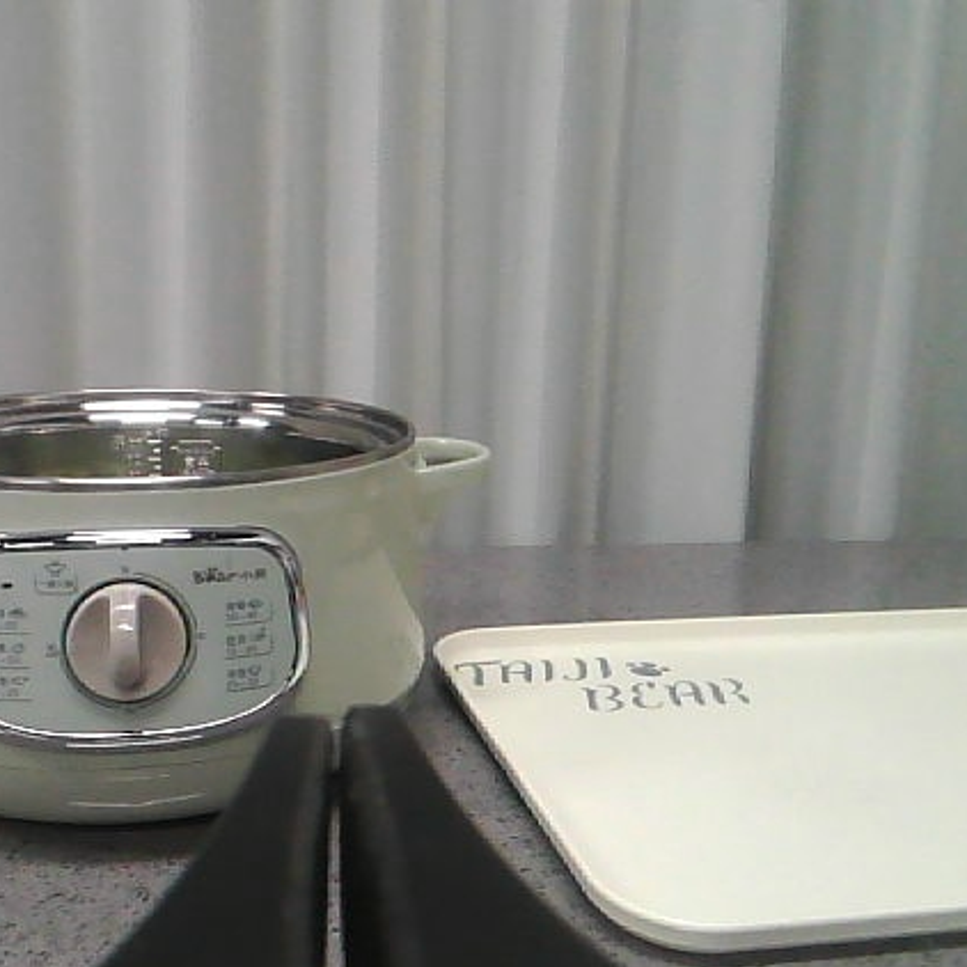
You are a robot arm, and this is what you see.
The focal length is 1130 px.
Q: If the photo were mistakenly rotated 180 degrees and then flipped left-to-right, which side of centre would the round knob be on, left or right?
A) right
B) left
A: B)
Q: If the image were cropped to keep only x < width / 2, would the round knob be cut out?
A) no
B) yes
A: A)
